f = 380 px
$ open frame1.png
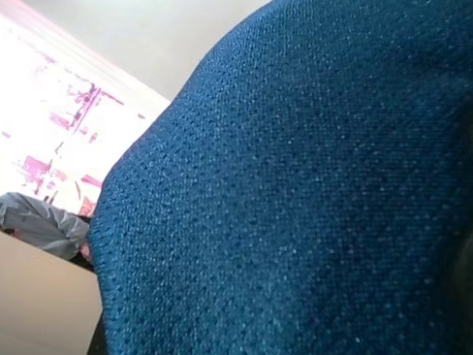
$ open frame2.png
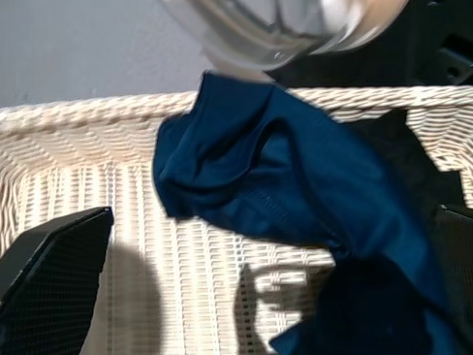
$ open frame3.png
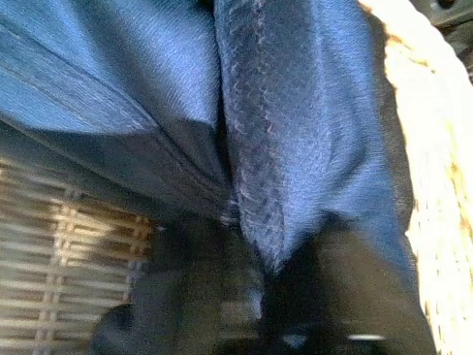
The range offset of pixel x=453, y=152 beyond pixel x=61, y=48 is 10.0 cm.
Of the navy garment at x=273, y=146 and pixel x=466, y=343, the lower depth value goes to the navy garment at x=273, y=146.
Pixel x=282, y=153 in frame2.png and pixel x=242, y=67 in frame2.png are 18.1 cm apart.
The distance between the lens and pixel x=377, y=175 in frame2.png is 23.3 cm.
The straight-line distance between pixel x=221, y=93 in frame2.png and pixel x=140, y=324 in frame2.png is 18.5 cm.
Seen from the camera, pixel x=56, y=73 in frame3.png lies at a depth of 10.0 cm.
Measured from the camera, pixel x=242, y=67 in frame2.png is 40.0 cm away.
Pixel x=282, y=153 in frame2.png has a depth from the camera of 25.1 cm.
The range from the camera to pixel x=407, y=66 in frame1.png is 7.0 cm.
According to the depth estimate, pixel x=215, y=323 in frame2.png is 29.0 cm from the camera.
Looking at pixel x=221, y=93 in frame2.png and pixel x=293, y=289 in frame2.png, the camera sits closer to pixel x=221, y=93 in frame2.png.
